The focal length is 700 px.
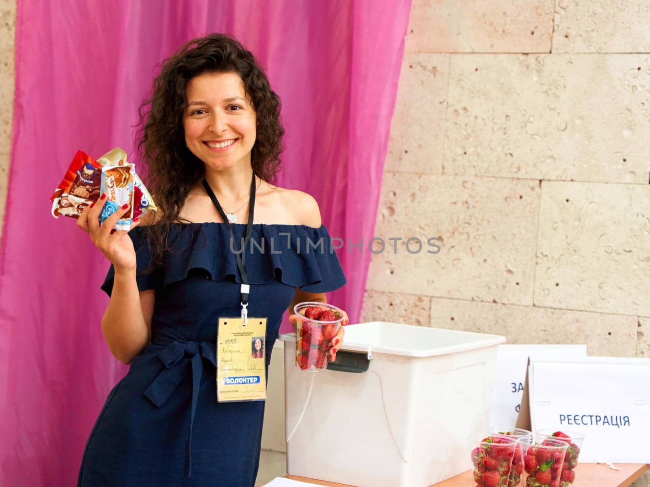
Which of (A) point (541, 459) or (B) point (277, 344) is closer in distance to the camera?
(A) point (541, 459)

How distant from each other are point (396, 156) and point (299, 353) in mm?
919

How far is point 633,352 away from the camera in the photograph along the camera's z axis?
1.93m

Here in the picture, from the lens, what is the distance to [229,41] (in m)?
1.58

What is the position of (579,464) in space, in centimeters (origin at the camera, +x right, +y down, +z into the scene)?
(61, 53, 167)

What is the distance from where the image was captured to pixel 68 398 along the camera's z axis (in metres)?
2.16

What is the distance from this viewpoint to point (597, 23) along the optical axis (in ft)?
6.37

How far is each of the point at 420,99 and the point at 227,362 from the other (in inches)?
42.7

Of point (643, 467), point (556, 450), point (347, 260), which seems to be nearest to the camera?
point (556, 450)

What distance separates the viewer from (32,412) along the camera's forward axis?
2.14 m

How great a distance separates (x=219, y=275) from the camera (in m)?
1.50

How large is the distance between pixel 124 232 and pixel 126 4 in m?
1.01

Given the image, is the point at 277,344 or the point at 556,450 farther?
the point at 277,344

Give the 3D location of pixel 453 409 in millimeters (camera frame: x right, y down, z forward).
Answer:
(271, 349, 1473)

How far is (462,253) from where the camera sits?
209 cm

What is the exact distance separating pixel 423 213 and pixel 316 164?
1.17 ft

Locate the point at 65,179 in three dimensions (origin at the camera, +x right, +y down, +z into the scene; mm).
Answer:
(-480, -118, 1307)

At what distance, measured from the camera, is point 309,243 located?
161cm

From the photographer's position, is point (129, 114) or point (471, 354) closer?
point (471, 354)

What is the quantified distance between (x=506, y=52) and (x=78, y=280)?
1.44m

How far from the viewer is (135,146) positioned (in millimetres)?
1978

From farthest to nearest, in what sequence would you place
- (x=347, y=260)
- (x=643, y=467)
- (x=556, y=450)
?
1. (x=347, y=260)
2. (x=643, y=467)
3. (x=556, y=450)

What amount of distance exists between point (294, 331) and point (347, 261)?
426 mm
